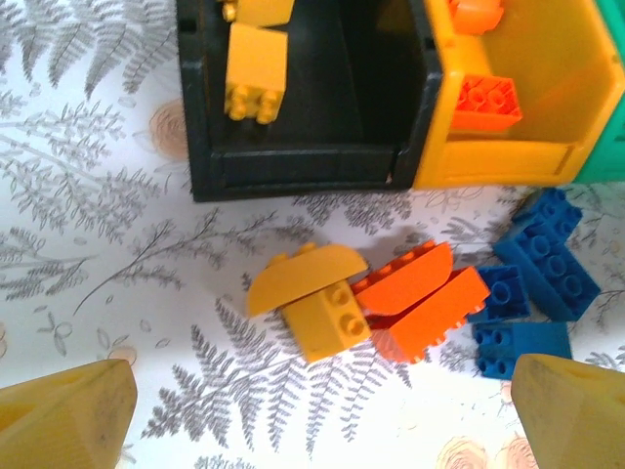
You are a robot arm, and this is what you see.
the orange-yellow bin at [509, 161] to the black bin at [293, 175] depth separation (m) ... 0.034
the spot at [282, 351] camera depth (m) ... 0.204
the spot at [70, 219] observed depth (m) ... 0.194
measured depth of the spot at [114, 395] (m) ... 0.086
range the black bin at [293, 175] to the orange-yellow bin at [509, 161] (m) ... 0.133
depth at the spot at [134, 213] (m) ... 0.203
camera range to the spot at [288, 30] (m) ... 0.257
